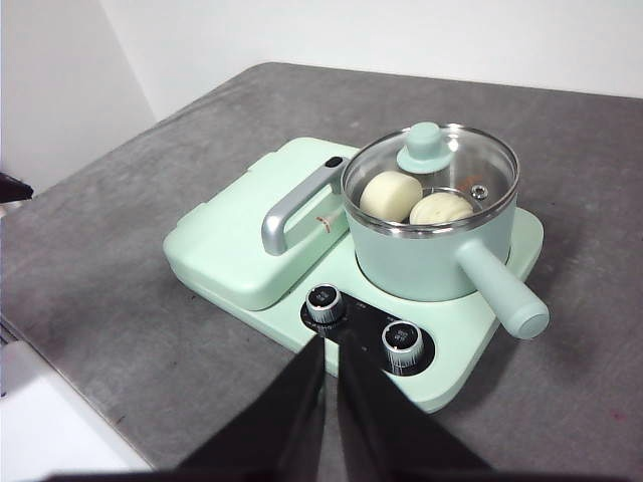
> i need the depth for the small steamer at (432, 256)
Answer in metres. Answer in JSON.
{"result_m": 0.373}
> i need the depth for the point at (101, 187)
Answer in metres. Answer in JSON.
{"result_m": 0.820}
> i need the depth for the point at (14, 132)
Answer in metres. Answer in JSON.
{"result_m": 1.405}
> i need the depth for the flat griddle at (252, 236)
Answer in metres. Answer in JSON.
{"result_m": 0.481}
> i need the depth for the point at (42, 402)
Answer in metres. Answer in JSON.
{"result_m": 0.488}
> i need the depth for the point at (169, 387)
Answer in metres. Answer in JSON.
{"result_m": 0.470}
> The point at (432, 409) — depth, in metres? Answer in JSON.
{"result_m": 0.353}
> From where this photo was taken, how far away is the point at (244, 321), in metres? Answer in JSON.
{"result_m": 0.474}
